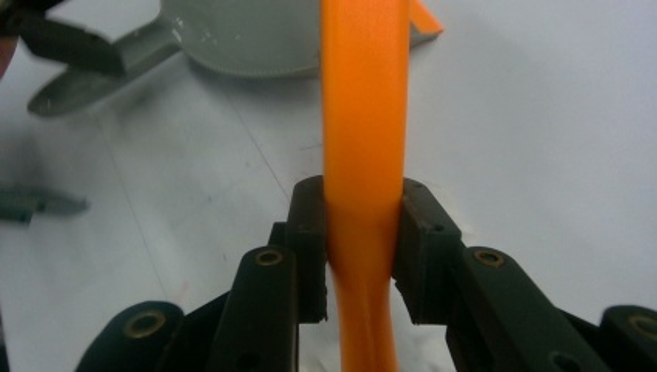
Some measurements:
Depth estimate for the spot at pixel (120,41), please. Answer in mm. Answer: 217
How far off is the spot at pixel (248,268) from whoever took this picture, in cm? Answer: 6.8
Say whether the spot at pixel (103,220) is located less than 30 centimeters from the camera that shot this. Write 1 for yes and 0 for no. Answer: 1
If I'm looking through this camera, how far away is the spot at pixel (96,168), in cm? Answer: 23.6
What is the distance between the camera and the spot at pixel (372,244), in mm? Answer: 91
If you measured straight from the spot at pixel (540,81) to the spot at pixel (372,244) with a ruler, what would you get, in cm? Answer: 16.2
